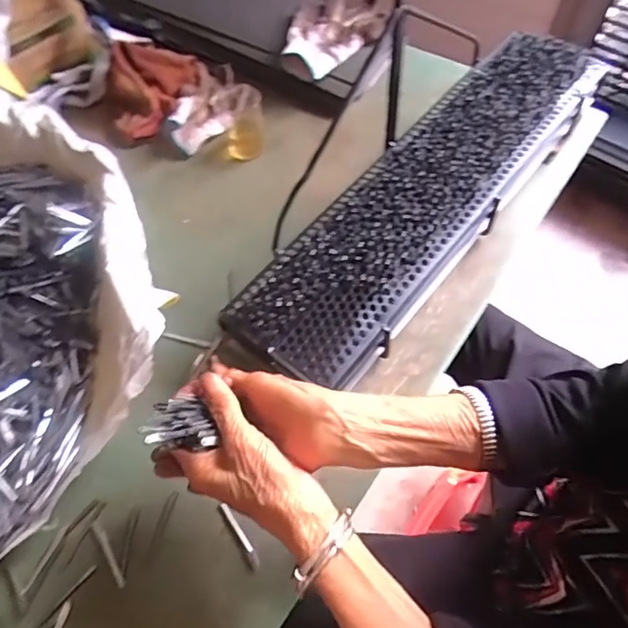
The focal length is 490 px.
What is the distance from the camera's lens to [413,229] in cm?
51.8

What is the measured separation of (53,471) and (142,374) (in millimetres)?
131

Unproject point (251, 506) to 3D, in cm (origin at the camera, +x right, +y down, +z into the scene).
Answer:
(-4.3, 13.3, 33.5)

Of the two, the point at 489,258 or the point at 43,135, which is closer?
the point at 489,258

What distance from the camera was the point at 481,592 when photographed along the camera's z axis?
44.4 centimetres

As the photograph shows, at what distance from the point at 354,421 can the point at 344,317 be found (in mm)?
143

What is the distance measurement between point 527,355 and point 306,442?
1.150ft

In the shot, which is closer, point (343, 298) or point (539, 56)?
point (343, 298)

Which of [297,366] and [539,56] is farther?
[539,56]

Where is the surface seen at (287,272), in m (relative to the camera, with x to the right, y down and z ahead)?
(-0.027, -0.042, 0.500)

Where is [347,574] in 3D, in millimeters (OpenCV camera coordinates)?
(22, 172, 320)

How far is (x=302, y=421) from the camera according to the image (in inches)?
14.33

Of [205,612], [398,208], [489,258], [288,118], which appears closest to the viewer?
[205,612]

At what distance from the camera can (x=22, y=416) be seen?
1.627 ft

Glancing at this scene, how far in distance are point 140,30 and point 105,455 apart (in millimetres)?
638

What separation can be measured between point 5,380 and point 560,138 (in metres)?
0.755

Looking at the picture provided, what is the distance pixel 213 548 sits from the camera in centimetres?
45.2

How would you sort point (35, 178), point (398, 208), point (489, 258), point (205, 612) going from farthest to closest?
point (35, 178) > point (489, 258) > point (398, 208) > point (205, 612)

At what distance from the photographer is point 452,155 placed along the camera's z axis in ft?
1.863

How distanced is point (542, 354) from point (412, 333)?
17.1 centimetres

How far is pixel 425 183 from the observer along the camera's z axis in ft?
1.793

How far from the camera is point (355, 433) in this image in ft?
1.174

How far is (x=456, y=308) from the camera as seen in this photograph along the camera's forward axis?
56.7 centimetres
